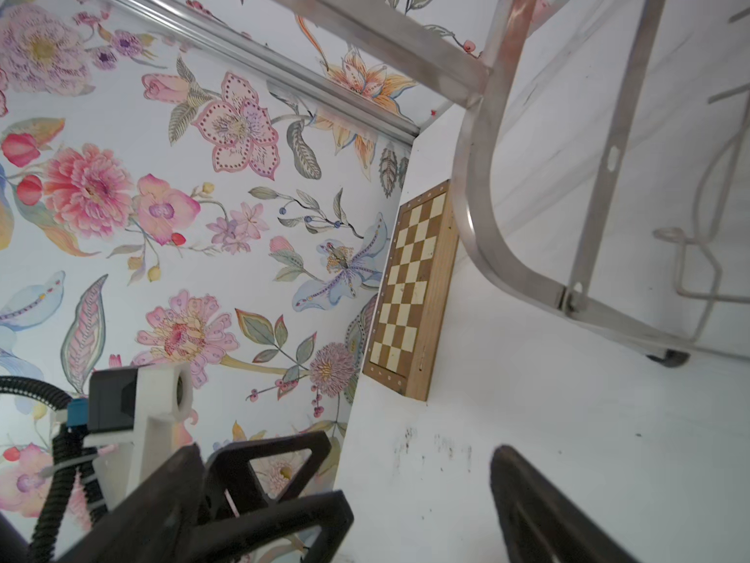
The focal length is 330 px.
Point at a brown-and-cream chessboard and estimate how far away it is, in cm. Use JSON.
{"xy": [417, 277], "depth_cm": 39.1}
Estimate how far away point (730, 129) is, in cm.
17.7
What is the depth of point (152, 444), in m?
0.172
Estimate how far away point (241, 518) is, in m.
0.142
